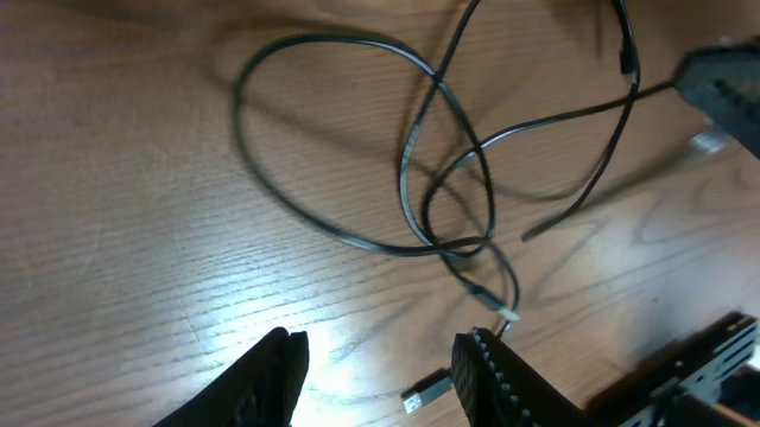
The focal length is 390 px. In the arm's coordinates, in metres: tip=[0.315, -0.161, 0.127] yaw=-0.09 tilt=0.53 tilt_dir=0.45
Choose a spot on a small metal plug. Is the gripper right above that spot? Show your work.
Small metal plug: pixel (426, 392)
Going straight down, the gripper lands at: (269, 231)
Offset right in the picture: about 0.108 m
Offset up in the picture: about -0.135 m
Picture right, in the arm's axes = (cos(yaw), sin(yaw)) = (cos(-0.09), sin(-0.09)) = (0.996, -0.090)
Picture up, in the arm's axes = (-sin(yaw), cos(yaw)) = (0.090, 0.996)
Move = offset right * picture right + offset up * picture up = 0.108 * (0.996, -0.090) + (-0.135) * (0.090, 0.996) = (0.095, -0.144) m
Goal = tip + move = (0.315, -0.161) + (0.095, -0.144) = (0.410, -0.305) m
Length of the move = sqrt(0.095^2 + (-0.144)^2) = 0.173 m
Lined up (within 0.02 m)? 0.173 >= 0.02, so no
